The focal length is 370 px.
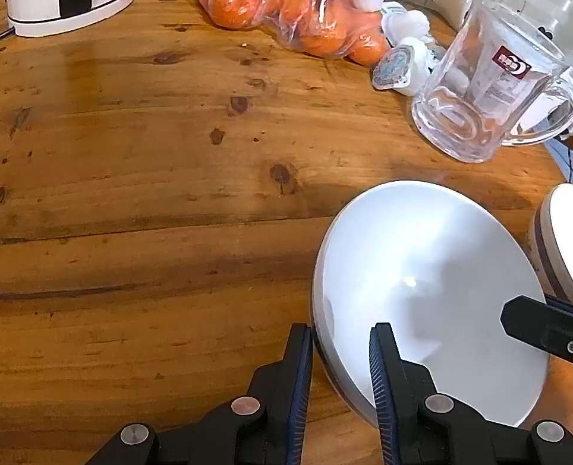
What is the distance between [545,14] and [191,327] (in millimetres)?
871

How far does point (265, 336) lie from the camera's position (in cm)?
16.5

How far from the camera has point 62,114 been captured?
0.663 feet

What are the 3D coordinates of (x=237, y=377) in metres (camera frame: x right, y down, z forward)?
(-0.023, 0.064, 0.152)

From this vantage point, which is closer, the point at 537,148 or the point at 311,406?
the point at 311,406

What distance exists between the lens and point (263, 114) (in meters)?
0.239

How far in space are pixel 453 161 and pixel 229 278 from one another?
19.8 centimetres

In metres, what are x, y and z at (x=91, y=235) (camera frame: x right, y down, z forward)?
(-0.101, 0.001, 0.169)

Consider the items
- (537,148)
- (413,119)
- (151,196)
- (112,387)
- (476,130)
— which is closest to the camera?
(112,387)

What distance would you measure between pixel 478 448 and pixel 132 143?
0.719ft

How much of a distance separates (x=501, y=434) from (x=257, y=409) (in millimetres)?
57

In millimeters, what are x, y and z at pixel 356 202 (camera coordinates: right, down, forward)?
(28, -12, 143)

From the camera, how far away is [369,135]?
0.254m

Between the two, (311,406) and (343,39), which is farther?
(343,39)

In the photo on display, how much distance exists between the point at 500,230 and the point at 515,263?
0.018 metres

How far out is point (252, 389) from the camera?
0.293ft

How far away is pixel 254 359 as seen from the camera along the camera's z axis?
0.158 metres

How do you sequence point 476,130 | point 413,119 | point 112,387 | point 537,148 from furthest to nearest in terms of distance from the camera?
point 537,148 → point 413,119 → point 476,130 → point 112,387

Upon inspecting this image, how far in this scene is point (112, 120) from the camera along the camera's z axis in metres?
0.209

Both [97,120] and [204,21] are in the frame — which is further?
[204,21]

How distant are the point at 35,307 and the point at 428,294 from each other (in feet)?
0.631

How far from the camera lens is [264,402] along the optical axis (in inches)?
3.29

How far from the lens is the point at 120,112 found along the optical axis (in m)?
0.213
